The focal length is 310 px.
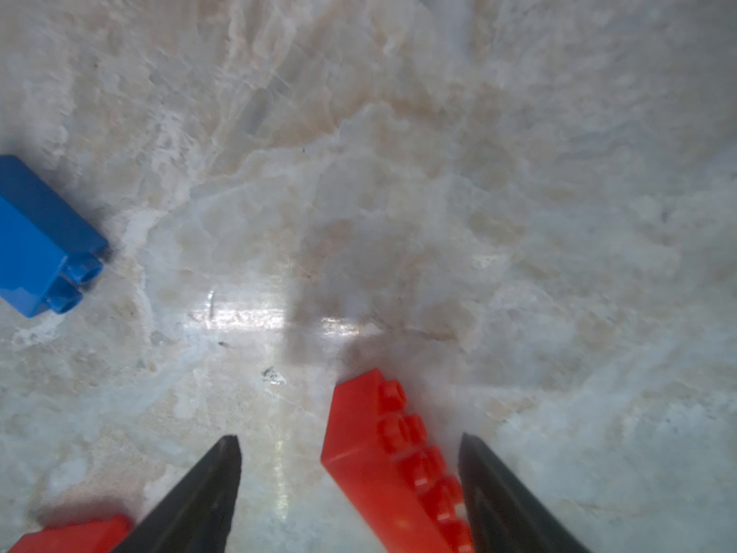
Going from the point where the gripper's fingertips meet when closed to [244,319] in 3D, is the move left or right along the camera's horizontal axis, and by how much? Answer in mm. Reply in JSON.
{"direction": "left", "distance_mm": 39}

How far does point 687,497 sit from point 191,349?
0.200 m

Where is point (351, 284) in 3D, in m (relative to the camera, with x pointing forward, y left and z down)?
(0.106, 0.006, 0.003)

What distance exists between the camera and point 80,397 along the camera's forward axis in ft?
0.421

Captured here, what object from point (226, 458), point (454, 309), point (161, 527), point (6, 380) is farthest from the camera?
point (6, 380)

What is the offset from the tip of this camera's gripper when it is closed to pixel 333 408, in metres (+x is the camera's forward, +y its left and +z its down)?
(0.014, 0.006, -0.007)

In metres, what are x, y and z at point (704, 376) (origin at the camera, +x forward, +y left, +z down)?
(0.111, -0.112, 0.031)

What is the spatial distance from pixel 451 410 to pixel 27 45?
0.176m

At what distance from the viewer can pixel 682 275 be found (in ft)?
0.327

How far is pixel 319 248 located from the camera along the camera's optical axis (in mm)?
102

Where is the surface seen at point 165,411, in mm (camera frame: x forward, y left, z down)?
(128, 87, 54)

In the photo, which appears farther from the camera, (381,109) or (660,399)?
(660,399)

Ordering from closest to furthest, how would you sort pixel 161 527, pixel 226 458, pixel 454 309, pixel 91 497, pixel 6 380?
pixel 161 527 < pixel 226 458 < pixel 454 309 < pixel 6 380 < pixel 91 497

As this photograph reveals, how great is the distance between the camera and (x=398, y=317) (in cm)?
10.9

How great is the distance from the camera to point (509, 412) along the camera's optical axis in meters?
0.120

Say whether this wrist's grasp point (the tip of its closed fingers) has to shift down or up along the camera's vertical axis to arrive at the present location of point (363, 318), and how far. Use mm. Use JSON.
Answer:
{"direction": "up", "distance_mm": 37}

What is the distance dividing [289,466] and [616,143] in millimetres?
159

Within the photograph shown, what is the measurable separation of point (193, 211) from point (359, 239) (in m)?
0.055

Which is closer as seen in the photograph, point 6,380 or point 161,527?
point 161,527

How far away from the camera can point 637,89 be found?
84mm

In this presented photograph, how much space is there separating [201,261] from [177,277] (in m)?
0.012

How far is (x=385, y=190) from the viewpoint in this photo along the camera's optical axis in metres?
0.095

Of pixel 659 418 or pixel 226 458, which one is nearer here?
pixel 226 458

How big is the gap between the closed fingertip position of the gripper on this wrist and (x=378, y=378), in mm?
26

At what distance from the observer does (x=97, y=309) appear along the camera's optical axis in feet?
0.372

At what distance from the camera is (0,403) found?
0.434ft

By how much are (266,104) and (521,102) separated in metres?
0.071
